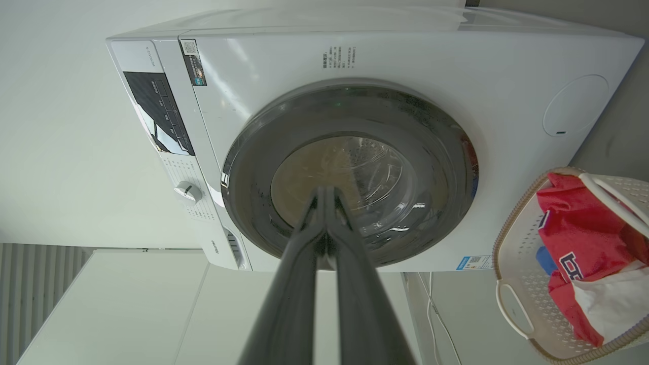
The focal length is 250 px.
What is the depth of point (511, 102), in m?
0.408
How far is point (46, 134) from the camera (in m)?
1.015
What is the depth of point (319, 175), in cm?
53.9
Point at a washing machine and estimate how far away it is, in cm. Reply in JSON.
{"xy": [416, 105], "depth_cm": 36.4}
